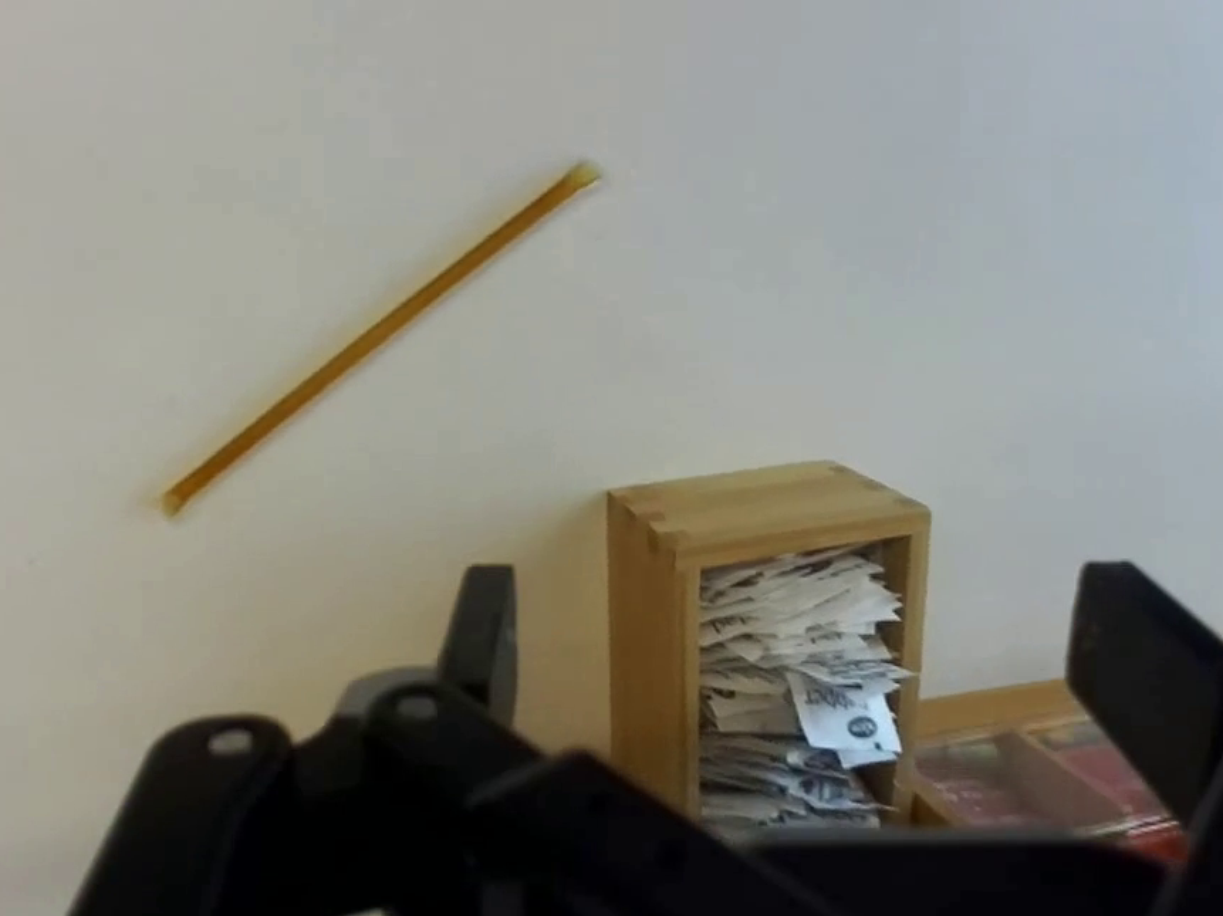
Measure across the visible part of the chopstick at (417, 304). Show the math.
Real size ≈ 16.7 cm
Edges: (162, 508), (592, 166)
Apparent size = √((592 − 162)² + (508 − 166)²) = 549 px
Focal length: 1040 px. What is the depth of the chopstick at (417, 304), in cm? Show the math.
Depth = focal length × real size / apparent size = 1040 × 16.7 / 549 = 31.6 cm
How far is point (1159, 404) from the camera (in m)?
0.430
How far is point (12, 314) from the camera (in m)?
0.284
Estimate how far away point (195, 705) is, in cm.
33.2
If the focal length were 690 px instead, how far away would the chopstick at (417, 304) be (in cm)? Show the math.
Depth = focal length × real size / apparent size = 690 × 16.7 / 549 = 21.0 cm
